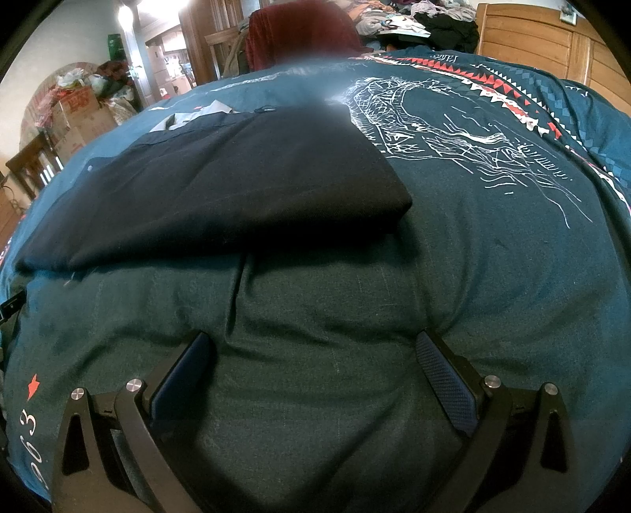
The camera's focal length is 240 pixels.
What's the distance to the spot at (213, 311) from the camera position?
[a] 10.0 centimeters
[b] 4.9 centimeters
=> [a] 10.0 centimeters
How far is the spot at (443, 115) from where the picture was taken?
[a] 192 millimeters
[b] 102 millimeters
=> [a] 192 millimeters
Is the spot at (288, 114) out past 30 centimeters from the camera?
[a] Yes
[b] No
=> [b] No
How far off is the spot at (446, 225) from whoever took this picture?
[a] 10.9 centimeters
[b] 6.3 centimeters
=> [a] 10.9 centimeters
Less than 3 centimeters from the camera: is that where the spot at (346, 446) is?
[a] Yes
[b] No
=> [b] No
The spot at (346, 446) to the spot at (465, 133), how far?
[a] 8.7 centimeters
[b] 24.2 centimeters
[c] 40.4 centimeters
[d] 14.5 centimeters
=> [b] 24.2 centimeters
